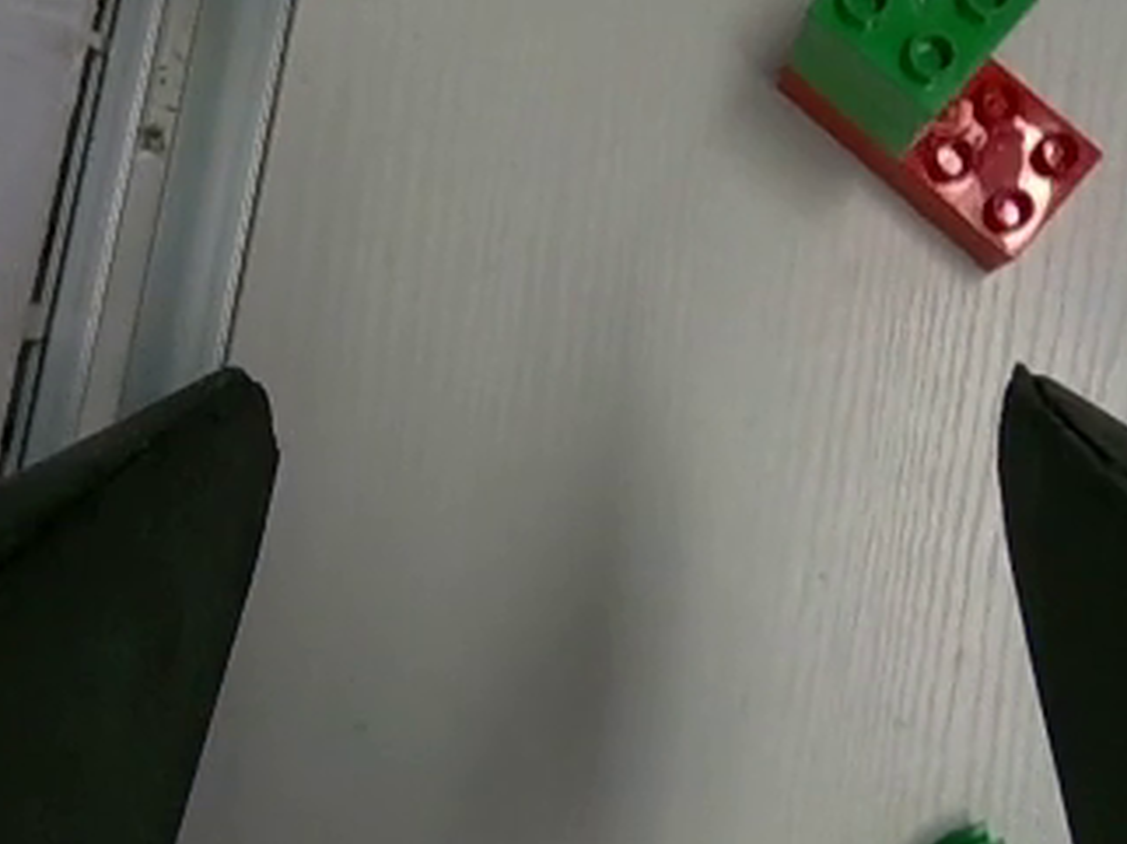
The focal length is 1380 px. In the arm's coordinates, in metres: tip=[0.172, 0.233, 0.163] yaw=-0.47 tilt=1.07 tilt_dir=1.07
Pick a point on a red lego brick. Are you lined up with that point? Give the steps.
Red lego brick: pixel (995, 162)
Where the gripper would land if lowered vertically: (624, 456)
Offset right in the image ≈ 0.077 m
Offset up in the image ≈ 0.062 m
Image right, in the arm's axes = (cos(yaw), sin(yaw)) = (cos(-0.47), sin(-0.47)) = (0.892, -0.453)
Image up, in the arm's axes = (-sin(yaw), cos(yaw)) = (0.453, 0.892)
Move = offset right × image right + offset up × image up = 0.077 × (0.892, -0.453) + 0.062 × (0.453, 0.892) = (0.097, 0.020) m
Goal = tip + move = (0.172, 0.233) + (0.097, 0.020) = (0.269, 0.253) m
Distance to move = √(0.097² + 0.020²) = 0.099 m
Lined up (within 0.02 m)? 0.099 ≥ 0.02, so no
